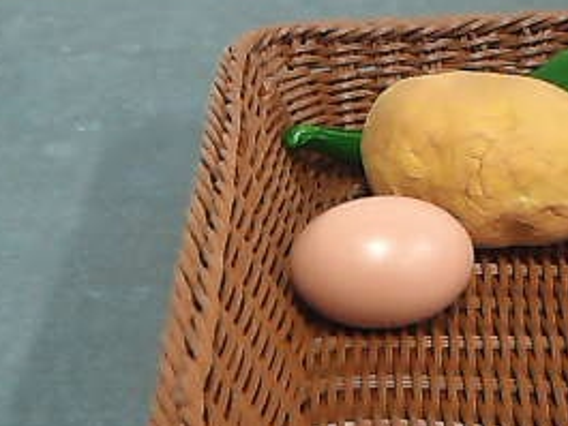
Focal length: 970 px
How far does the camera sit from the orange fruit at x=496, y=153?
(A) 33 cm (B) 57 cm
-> (A)
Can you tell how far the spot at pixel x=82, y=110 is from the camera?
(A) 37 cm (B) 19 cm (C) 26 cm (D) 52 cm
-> (D)
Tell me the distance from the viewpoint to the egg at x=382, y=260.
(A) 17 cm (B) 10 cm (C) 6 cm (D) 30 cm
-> (D)
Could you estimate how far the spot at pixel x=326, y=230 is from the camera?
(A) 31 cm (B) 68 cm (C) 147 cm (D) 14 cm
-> (A)
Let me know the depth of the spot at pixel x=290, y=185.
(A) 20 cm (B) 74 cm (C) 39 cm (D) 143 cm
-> (C)
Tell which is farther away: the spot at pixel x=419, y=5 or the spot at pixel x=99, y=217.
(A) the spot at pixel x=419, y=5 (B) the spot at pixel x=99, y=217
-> (A)
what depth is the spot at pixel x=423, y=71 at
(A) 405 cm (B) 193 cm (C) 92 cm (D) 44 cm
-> (D)
